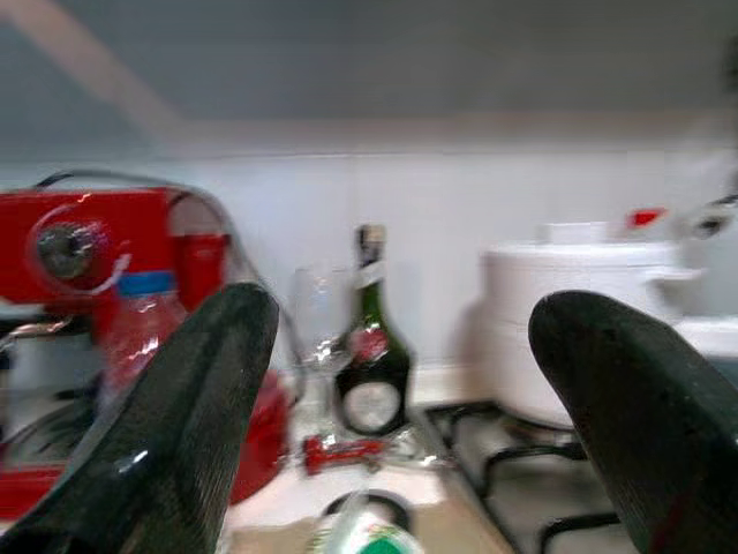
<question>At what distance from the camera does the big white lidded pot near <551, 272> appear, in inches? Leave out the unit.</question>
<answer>17.6</answer>
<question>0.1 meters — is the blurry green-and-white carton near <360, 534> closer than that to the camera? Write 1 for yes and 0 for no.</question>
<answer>0</answer>
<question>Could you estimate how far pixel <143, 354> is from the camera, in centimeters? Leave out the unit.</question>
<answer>26.8</answer>
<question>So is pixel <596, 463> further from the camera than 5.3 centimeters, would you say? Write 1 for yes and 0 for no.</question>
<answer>1</answer>
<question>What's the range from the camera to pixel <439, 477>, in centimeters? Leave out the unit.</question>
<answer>40.9</answer>
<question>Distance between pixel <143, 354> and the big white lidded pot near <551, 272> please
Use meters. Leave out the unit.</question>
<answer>0.360</answer>
